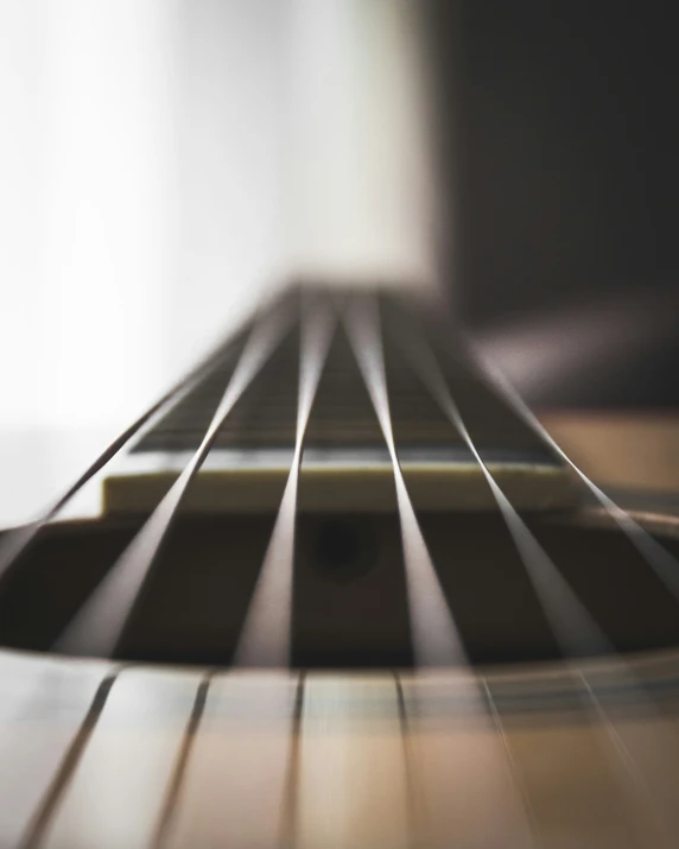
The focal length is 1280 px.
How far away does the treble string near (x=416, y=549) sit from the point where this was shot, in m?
Its depth is about 0.141 m.

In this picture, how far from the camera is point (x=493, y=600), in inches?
Somewhere near 5.6 in.

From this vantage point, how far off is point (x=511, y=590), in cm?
About 14.3 cm.

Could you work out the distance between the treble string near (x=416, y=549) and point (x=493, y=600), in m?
That's roughly 0.011 m.

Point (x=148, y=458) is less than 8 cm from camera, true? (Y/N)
N

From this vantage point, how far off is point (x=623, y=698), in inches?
Somewhere near 4.3 in.

